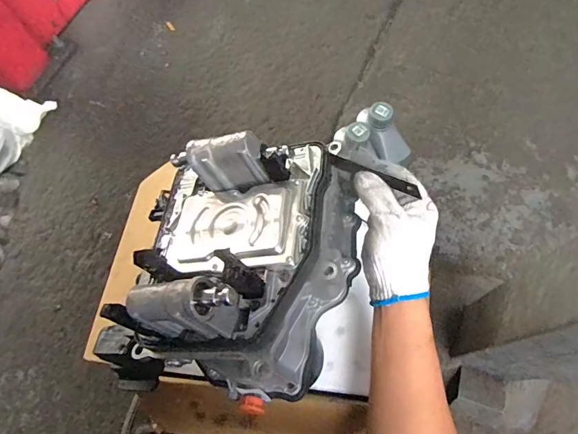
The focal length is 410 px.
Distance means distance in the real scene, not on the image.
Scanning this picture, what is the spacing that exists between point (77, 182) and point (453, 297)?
33.68 inches

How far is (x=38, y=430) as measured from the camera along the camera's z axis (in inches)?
29.34

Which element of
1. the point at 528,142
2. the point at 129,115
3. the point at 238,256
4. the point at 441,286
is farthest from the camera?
the point at 129,115

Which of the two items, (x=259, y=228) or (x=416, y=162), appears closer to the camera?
(x=259, y=228)

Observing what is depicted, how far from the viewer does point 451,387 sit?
66.5 cm

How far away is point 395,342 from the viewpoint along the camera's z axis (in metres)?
0.368

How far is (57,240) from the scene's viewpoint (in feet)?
2.934

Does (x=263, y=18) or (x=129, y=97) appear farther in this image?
(x=263, y=18)

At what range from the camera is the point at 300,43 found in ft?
3.543

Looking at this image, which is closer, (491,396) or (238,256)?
(238,256)

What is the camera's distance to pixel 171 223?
429mm

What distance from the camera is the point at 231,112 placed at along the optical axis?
0.982 meters

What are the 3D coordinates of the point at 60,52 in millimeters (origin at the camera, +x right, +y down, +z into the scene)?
(-604, -435, 1116)

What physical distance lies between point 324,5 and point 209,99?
1.440ft

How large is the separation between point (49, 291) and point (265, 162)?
0.690 meters

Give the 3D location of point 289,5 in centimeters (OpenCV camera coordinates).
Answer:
(0.4, -58.5, 114.4)

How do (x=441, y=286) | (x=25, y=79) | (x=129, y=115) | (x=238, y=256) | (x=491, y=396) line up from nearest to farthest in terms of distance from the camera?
(x=238, y=256), (x=491, y=396), (x=441, y=286), (x=129, y=115), (x=25, y=79)

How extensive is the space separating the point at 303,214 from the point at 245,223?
5.6 cm

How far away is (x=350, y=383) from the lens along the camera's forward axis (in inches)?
17.94

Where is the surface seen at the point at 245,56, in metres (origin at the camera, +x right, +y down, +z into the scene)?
(-0.112, -0.417, 1.076)

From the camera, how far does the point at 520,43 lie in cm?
103.7

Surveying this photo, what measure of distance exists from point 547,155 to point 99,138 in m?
1.037

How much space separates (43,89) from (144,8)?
14.10 inches
